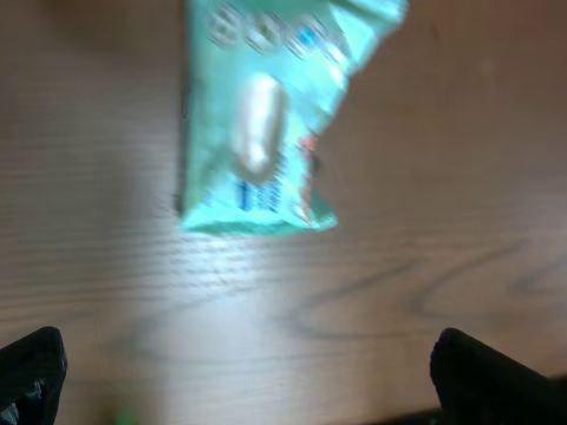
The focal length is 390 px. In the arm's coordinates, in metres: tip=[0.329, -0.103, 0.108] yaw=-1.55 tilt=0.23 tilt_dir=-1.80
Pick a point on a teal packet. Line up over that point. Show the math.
Teal packet: pixel (280, 51)
Spot straight below the gripper: (200, 189)
Offset right in the image: about 0.030 m
Offset up in the image: about 0.059 m
Image right, in the arm's axes = (cos(yaw), sin(yaw)) = (cos(-1.55), sin(-1.55)) = (0.021, -1.000)
Image up, in the arm's axes = (-sin(yaw), cos(yaw)) = (1.000, 0.021)
Move = offset right * image right + offset up * image up = 0.030 * (0.021, -1.000) + 0.059 * (1.000, 0.021) = (0.060, -0.029) m
Goal = tip + move = (0.329, -0.103) + (0.060, -0.029) = (0.389, -0.132) m
Distance to move = sqrt(0.060^2 + (-0.029)^2) = 0.067 m
Lined up before the move (within 0.02 m)? 0.067 >= 0.02, so no
